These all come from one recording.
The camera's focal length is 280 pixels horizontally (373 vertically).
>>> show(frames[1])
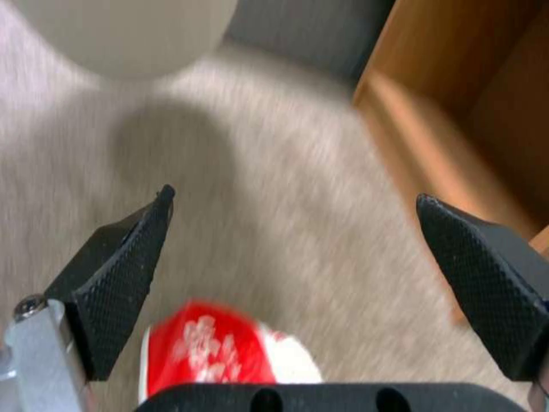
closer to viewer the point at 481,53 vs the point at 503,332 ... The point at 503,332
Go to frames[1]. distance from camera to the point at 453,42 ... 55.2 centimetres
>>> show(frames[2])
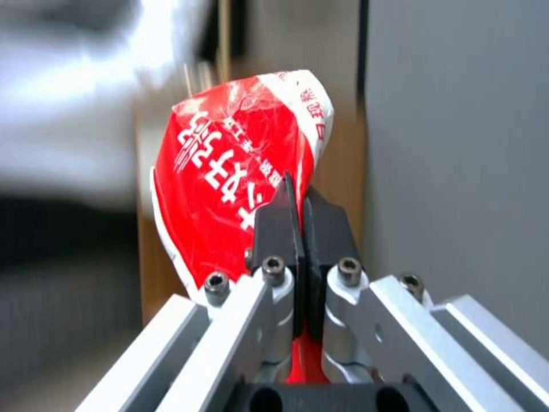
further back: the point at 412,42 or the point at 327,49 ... The point at 327,49
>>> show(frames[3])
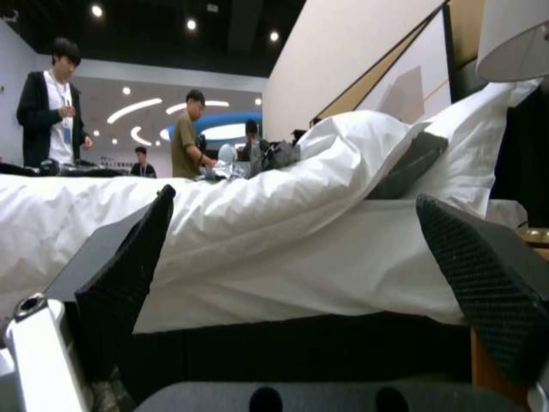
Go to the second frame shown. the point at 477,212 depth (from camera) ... 48.7 centimetres
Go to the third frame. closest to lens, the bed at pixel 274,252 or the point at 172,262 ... The point at 172,262
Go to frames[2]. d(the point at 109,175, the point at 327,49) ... 53.0 centimetres
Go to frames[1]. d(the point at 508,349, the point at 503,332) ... 0.3 centimetres
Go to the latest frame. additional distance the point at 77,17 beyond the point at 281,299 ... 394.4 centimetres
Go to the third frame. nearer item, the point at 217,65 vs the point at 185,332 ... The point at 185,332
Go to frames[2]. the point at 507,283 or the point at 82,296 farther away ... The point at 82,296
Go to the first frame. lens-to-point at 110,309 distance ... 7.5 centimetres
